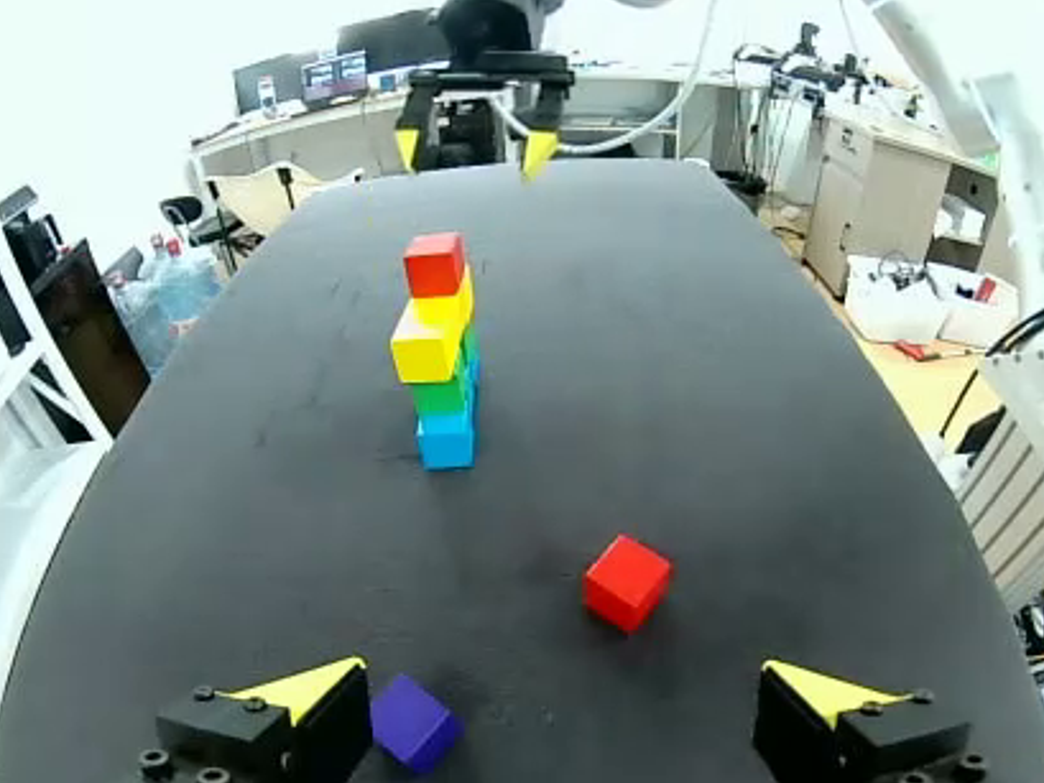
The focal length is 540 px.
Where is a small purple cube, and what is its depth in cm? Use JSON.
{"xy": [414, 728], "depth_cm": 20.2}
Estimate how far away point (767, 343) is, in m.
0.426
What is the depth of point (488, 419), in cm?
36.7
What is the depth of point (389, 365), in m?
0.416
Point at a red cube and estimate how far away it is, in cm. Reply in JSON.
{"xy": [629, 577], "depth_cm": 25.0}
